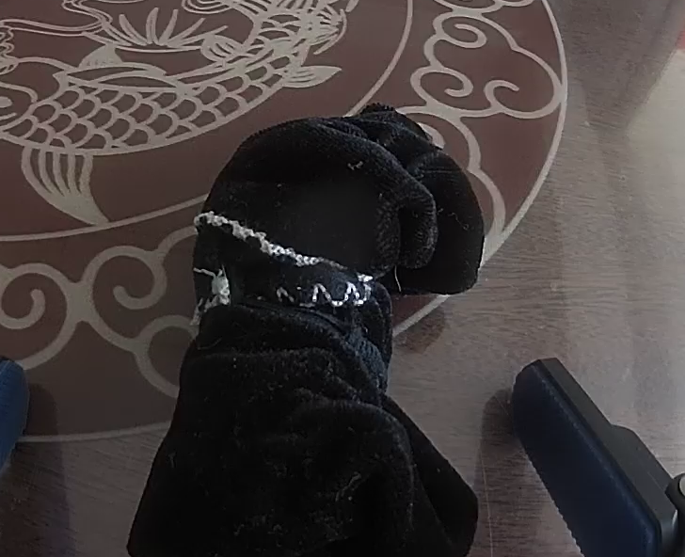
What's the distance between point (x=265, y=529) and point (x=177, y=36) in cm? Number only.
15.0
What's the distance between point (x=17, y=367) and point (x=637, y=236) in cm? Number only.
15.8
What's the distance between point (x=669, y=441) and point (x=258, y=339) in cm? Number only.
10.3
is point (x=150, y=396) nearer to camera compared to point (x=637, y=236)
yep
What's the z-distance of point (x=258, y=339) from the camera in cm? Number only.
8.7
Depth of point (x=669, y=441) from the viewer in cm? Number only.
12.1
